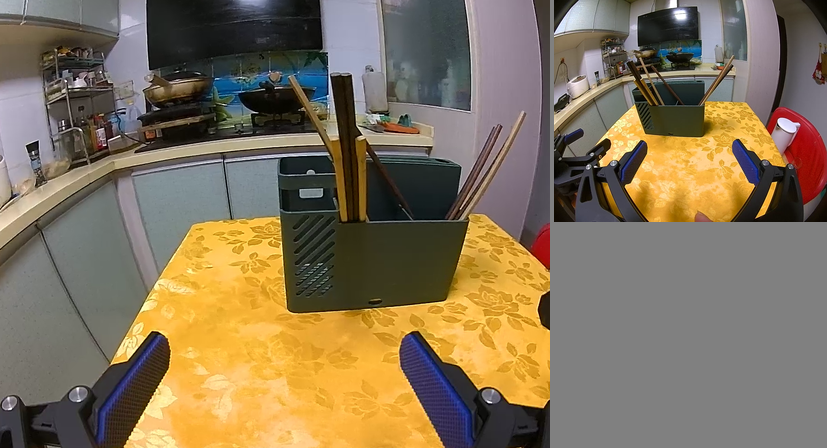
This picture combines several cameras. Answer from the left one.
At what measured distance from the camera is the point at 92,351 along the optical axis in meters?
0.713

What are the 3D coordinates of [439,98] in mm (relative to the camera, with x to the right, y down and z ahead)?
(586, -471, 837)

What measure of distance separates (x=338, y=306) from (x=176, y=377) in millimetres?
198

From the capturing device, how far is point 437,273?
0.959 ft

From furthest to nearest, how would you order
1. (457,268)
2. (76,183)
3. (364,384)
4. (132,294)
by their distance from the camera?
1. (132,294)
2. (76,183)
3. (457,268)
4. (364,384)

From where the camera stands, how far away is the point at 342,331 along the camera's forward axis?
11.32 inches

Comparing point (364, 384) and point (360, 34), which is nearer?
point (364, 384)

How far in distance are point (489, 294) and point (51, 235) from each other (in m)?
0.976

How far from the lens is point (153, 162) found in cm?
97.1

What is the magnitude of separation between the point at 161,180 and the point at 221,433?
0.950 meters

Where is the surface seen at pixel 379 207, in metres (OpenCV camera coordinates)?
(0.116, -0.021, 0.304)

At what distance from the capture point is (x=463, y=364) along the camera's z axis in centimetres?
21.8

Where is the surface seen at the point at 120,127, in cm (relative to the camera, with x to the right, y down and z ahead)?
(-78.5, -51.3, 125.2)

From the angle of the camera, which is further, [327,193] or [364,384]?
[327,193]

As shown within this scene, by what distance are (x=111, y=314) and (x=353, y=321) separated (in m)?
0.922

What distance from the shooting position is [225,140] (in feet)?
3.226

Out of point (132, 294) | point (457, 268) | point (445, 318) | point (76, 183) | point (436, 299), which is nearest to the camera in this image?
point (445, 318)

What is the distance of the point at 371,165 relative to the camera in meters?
0.285

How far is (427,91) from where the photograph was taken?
0.915 metres

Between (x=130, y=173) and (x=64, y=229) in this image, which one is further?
(x=130, y=173)

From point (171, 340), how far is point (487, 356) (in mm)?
356

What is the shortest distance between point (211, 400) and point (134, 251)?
1.053 metres

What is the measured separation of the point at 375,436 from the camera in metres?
0.171
